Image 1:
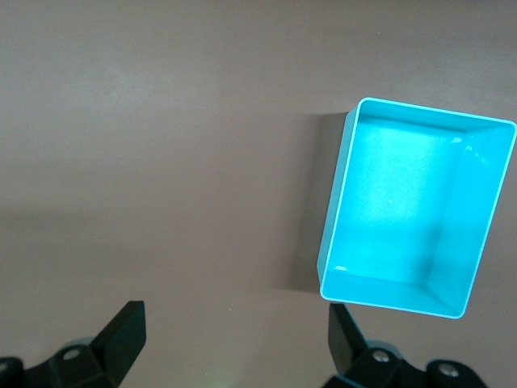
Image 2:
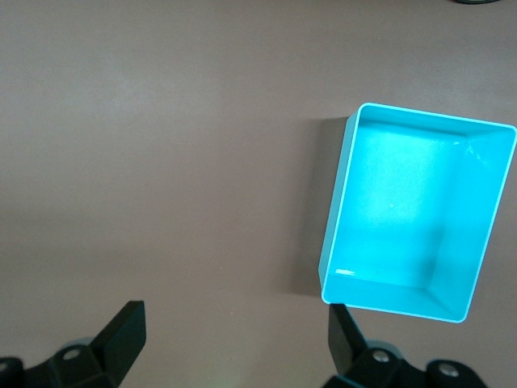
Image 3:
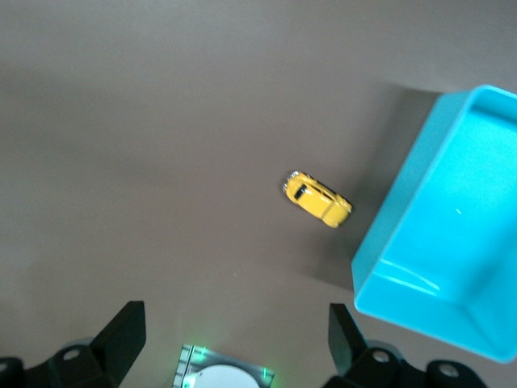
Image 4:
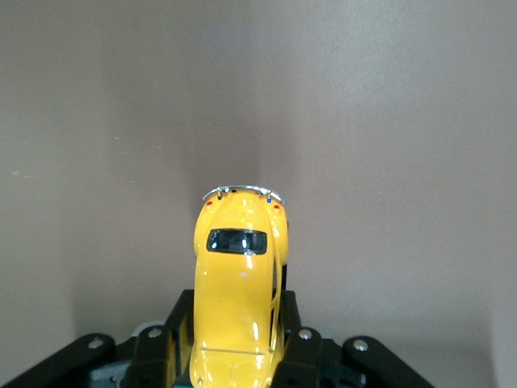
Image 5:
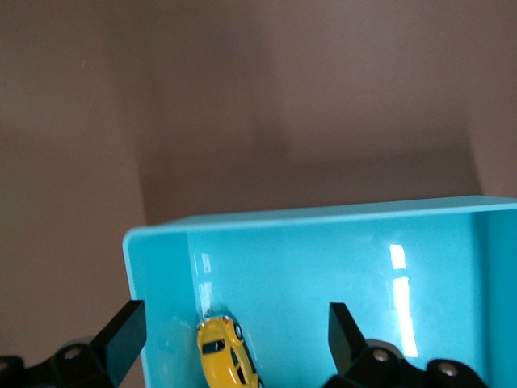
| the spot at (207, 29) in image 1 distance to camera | 0.534 meters |
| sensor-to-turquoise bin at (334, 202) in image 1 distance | 0.504 meters |
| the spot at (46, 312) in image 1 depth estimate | 0.624 meters |
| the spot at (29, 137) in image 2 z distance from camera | 0.575 meters |
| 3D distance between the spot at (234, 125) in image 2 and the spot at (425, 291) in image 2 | 0.470 meters |
